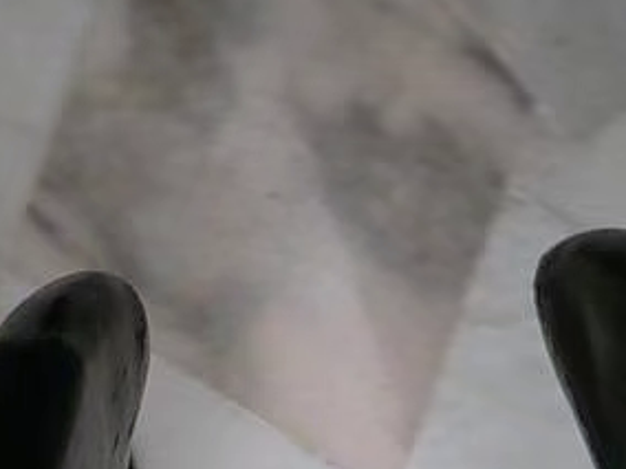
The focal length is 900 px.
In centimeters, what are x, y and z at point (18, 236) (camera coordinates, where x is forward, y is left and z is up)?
(62.2, 21.2, -0.1)

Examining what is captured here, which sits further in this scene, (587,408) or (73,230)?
(73,230)

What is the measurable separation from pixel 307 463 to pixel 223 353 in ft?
0.323

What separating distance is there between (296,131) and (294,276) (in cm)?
10.5

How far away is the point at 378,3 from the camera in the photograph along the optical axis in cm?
65.9

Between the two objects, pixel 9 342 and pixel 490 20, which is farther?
pixel 490 20

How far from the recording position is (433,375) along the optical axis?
2.126ft

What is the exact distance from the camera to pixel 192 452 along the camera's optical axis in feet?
2.052

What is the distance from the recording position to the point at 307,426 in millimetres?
636

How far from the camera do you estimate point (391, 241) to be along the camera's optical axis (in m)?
0.650

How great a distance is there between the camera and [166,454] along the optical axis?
0.623m

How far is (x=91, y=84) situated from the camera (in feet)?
2.080

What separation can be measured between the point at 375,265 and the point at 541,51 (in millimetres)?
196

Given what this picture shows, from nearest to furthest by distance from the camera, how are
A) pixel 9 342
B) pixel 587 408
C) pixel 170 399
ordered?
1. pixel 9 342
2. pixel 587 408
3. pixel 170 399

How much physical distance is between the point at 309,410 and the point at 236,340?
7.2cm

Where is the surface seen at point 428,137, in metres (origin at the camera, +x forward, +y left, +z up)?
(0.658, -0.082, 0.070)

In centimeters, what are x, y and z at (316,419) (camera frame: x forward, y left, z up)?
(63.7, -0.1, -13.2)

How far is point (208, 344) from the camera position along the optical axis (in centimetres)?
63.2

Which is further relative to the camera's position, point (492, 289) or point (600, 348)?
point (492, 289)

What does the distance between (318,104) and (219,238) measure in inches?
4.75

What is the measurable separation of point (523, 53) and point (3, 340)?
635 millimetres

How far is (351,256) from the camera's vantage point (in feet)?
2.122

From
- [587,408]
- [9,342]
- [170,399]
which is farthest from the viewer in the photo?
[170,399]
